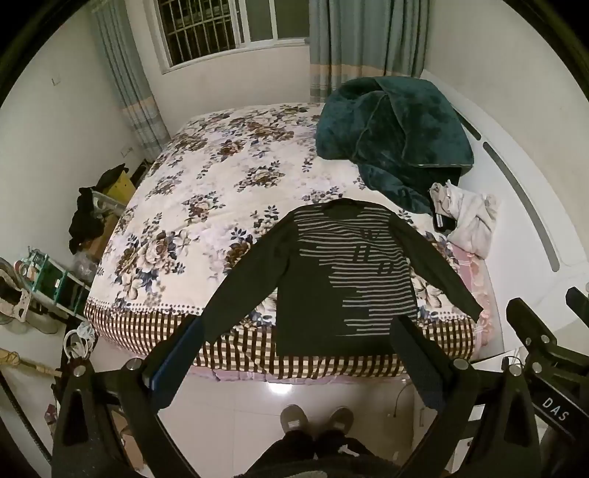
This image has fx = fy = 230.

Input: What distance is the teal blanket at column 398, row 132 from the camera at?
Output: About 945 millimeters
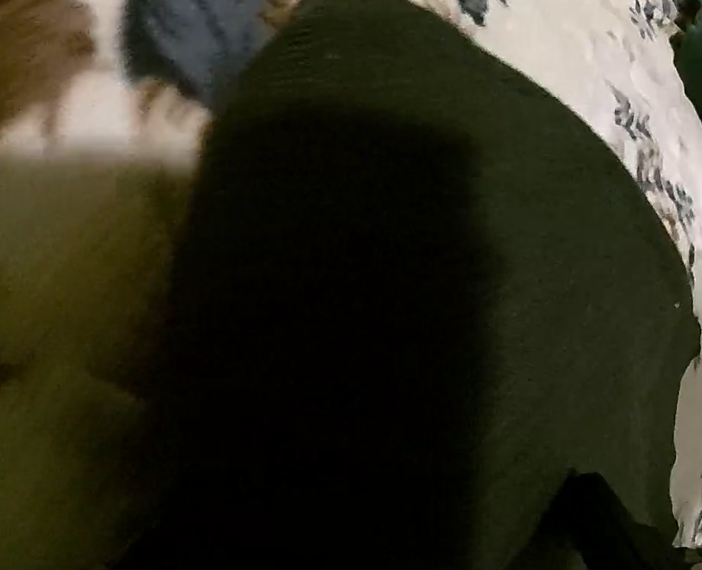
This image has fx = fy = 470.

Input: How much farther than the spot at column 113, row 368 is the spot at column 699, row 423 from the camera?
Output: About 256 millimeters
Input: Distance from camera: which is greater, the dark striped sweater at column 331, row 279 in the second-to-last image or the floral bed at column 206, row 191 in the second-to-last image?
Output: The floral bed
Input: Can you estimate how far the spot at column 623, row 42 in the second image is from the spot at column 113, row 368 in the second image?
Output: About 391 millimeters
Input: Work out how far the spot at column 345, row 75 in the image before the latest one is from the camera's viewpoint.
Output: About 1389 millimeters
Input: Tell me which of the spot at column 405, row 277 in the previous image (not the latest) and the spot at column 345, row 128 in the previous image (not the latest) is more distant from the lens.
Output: The spot at column 345, row 128 in the previous image (not the latest)
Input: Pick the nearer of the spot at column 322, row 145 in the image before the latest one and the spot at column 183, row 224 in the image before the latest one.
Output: The spot at column 183, row 224 in the image before the latest one
